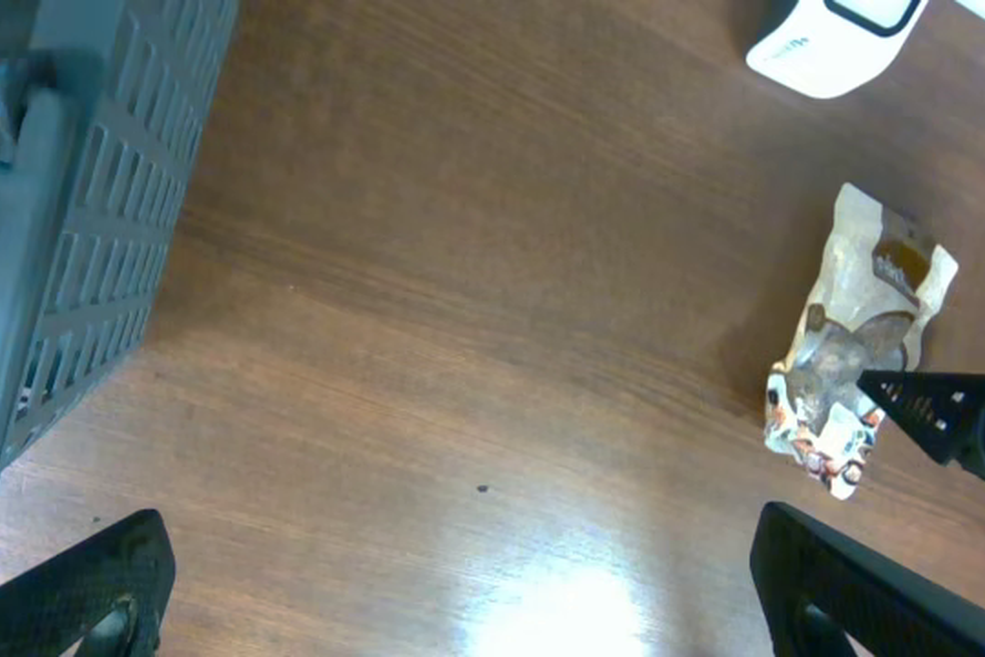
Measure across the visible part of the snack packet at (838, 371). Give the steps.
True size: about 22.4 cm
Opposite edges: (800, 464), (904, 217)
Size in the image = sqrt((904 - 800)^2 + (464 - 217)^2) = 268 px
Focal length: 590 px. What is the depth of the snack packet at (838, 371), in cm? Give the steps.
Depth = focal length * true size / size in the image = 590 * 22.4 / 268 = 49.3 cm
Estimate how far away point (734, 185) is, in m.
0.474
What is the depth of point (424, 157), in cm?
42.3
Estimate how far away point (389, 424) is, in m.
0.434
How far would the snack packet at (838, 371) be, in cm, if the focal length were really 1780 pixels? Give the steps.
Depth = focal length * true size / size in the image = 1780 * 22.4 / 268 = 148.8 cm
